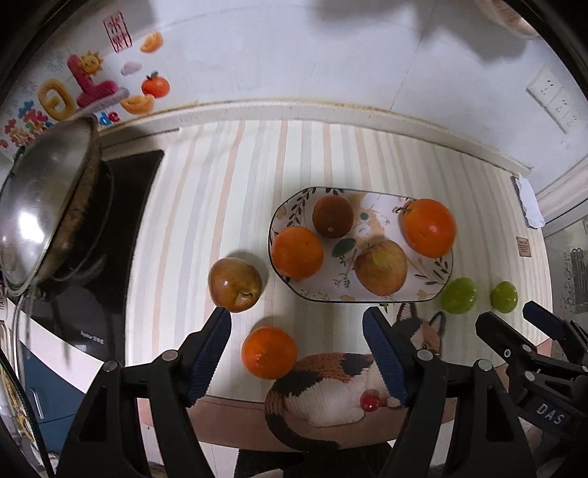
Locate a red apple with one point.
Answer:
(235, 285)

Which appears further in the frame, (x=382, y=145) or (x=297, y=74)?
(x=382, y=145)

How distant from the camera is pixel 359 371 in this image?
26.6cm

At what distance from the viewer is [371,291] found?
0.865 ft

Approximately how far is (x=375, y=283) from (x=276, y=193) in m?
0.196

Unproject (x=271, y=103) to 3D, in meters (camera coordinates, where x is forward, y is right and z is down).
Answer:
(0.347, -0.044, -0.265)

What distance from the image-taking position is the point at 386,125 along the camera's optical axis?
1.229 feet

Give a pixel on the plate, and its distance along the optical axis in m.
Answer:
(434,272), 0.294 m

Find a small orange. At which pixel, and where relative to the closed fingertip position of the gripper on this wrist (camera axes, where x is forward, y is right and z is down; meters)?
(269,352), offset (0.097, -0.028, 0.078)

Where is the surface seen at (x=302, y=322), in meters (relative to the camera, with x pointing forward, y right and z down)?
(0.284, 0.010, 0.096)

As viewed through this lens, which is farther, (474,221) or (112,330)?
(474,221)

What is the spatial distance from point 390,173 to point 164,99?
0.455 metres

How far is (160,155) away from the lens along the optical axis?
352mm

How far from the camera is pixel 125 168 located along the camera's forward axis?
0.342 meters

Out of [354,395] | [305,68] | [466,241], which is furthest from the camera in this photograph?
[466,241]

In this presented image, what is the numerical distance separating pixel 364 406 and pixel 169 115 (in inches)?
23.49

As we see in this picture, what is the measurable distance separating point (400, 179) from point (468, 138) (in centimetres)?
25.2

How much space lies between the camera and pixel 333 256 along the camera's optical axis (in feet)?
0.996

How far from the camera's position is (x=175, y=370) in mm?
67

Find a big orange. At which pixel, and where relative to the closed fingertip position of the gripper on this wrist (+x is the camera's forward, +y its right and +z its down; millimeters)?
(428, 227), offset (122, 171, -63)

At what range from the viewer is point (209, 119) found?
368 mm
